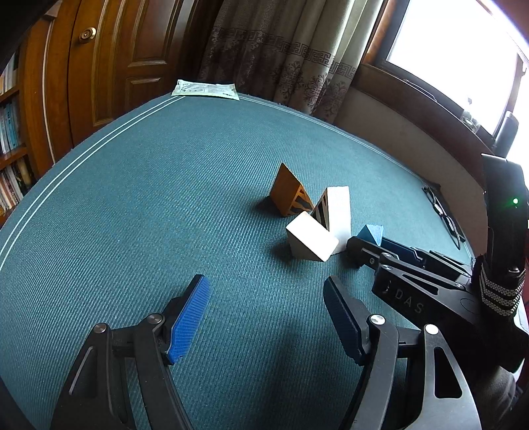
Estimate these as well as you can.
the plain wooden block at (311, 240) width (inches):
1.5
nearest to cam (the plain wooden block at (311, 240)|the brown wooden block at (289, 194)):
plain wooden block
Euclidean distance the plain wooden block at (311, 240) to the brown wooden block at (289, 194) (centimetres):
4.7
